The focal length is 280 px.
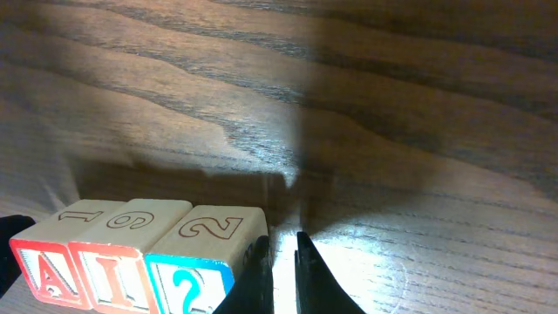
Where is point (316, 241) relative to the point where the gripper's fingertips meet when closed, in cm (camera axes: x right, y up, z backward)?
(1.5, 0.4, -0.7)

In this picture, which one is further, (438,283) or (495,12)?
(438,283)

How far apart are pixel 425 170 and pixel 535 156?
0.027 metres

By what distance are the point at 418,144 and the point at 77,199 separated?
143 millimetres

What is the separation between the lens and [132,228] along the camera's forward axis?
0.312 ft

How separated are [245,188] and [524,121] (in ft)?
0.276

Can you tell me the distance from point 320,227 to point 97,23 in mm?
105

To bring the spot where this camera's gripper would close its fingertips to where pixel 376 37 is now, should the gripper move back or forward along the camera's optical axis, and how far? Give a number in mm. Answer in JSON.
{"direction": "back", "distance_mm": 19}

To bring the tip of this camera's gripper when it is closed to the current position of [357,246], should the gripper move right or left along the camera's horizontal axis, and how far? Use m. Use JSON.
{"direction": "right", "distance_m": 0.028}

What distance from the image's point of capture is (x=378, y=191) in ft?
0.294

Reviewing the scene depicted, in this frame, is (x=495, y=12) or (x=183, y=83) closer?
(x=495, y=12)

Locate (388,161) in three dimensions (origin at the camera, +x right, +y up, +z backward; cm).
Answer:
(3.4, -0.2, -8.6)

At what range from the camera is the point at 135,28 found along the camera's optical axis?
9.3cm

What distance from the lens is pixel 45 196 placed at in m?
0.134

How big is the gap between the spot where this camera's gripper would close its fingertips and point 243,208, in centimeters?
2.1

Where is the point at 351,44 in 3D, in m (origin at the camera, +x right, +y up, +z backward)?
(0.021, 0.031, -0.078)

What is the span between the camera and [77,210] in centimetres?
11.4

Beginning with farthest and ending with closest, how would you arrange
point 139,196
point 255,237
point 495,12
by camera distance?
1. point 139,196
2. point 255,237
3. point 495,12

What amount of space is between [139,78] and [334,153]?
0.237 ft

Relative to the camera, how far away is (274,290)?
0.115 m

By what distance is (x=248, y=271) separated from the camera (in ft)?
0.232

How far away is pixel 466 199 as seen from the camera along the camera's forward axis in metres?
0.083

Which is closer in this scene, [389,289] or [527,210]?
[527,210]

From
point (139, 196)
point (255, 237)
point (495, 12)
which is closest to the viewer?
point (495, 12)

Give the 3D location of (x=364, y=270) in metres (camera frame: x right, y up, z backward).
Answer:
(0.032, -0.041, -0.101)

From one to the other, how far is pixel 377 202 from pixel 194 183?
66mm

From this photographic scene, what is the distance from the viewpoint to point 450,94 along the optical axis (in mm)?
76
